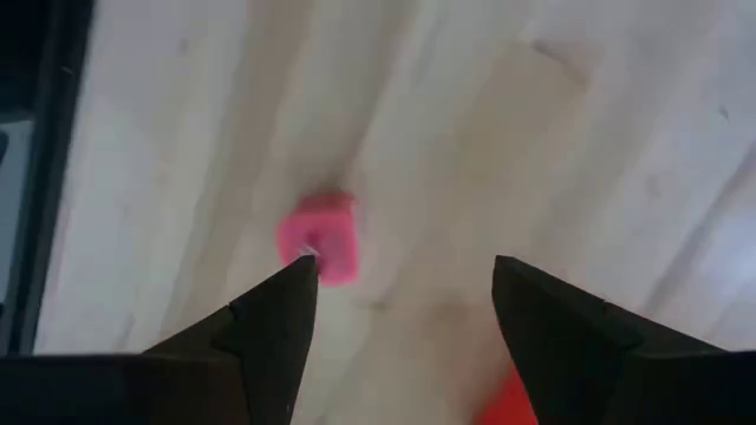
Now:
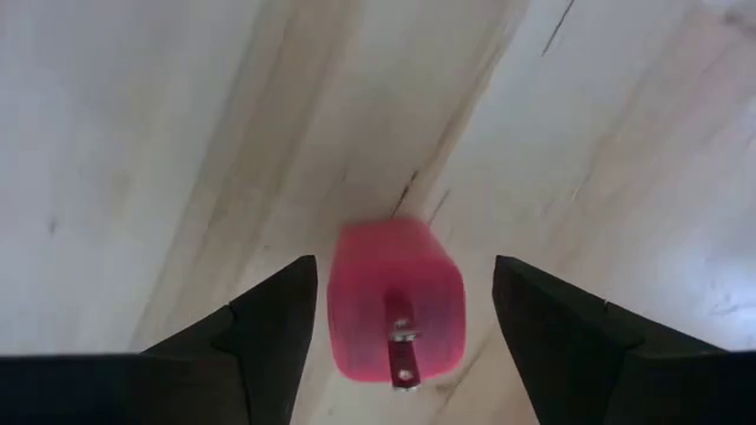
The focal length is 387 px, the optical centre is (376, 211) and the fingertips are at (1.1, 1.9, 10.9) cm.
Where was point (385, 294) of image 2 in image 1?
[306, 234]
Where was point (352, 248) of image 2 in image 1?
[297, 211]
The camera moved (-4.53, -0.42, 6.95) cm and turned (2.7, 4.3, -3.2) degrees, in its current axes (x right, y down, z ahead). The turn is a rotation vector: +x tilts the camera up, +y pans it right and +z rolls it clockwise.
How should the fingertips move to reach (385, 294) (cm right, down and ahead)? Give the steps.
Same point in image 1: (306, 234)
Lens distortion: small
Corrected for the turn = (306, 234) rotated by (-2.7, -4.3, 3.2) degrees = (273, 248)
Parallax in x = 273 - 385 = -112 px
Pixels from centre = 273 - 376 = -103 px
Depth = (focal length × move right - pixels from centre × move ahead) / parallax = (387 × (-4.53) - (-103) × 6.95) / (-112) = (-1753.11 - (-715.85)) / (-112) = -1037.26 / (-112) = 9.3 cm
Right of the camera = (x - centre x) × depth / focal length = (385 - 376) × 9.3 / 387 = 0.2 cm
Down from the camera = (y - centre y) × depth / focal length = (294 - 211) × 9.3 / 387 = 2.0 cm
Offset = (right, down, depth) - fingertips = (0.2, 2.0, 9.3) - (1.1, 1.9, 10.9) = (-0.9, 0.1, -1.6) cm
Between the fingers? yes
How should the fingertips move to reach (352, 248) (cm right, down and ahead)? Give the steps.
Same point in image 1: (297, 211)
Lens distortion: small
Corrected for the turn = (297, 211) rotated by (-2.7, -4.3, 3.2) degrees = (266, 224)
Parallax in x = 266 - 352 = -86 px
Pixels from centre = 266 - 376 = -110 px
Depth = (focal length × move right - pixels from centre × move ahead) / parallax = (387 × (-4.53) - (-110) × 6.95) / (-86) = (-1753.11 - (-764.5)) / (-86) = -988.61 / (-86) = 11.5 cm
Right of the camera = (x - centre x) × depth / focal length = (352 - 376) × 11.5 / 387 = -0.7 cm
Down from the camera = (y - centre y) × depth / focal length = (248 - 211) × 11.5 / 387 = 1.1 cm
Offset = (right, down, depth) - fingertips = (-0.7, 1.1, 11.5) - (1.1, 1.9, 10.9) = (-1.8, -0.8, 0.6) cm
Between the fingers? maybe
